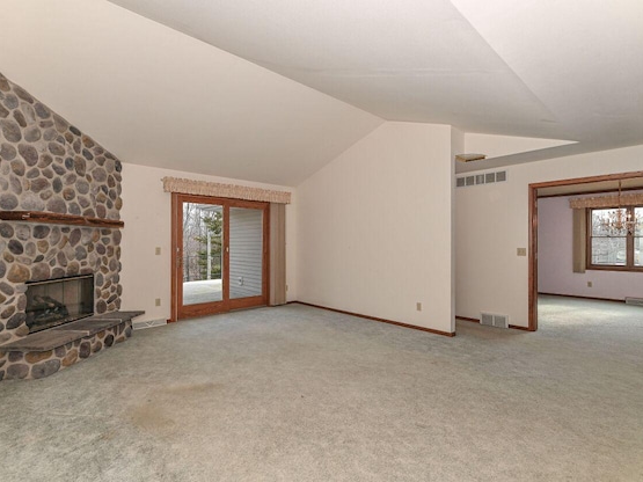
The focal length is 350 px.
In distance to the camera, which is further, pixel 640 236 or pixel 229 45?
pixel 640 236

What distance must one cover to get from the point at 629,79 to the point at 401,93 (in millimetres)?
1712

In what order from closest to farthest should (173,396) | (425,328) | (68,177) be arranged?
(173,396) < (68,177) < (425,328)

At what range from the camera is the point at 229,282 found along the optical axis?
589 centimetres

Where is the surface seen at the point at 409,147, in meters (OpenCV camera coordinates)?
(1.21, -1.28, 4.85)

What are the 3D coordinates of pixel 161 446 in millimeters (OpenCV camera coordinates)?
(-927, 1193, 2040)

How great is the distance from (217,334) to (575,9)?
173 inches

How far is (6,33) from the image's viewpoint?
278cm

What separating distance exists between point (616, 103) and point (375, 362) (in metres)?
3.00

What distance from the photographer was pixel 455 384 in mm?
2926

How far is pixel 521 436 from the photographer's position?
2140 millimetres

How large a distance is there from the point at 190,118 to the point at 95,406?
308 cm

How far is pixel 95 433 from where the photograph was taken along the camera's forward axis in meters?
2.18

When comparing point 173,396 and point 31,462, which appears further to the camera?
point 173,396

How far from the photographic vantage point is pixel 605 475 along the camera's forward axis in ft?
5.85

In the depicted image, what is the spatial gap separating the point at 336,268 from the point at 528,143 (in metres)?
3.26

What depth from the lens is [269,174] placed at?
19.5 feet

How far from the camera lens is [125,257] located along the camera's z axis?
470 centimetres

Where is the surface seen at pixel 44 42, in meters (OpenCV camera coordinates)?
(-2.27, -1.63, 2.89)

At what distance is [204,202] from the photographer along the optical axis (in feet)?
18.3

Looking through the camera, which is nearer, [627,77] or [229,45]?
[627,77]

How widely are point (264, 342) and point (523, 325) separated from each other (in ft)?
11.3

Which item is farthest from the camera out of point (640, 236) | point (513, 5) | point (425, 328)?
point (640, 236)
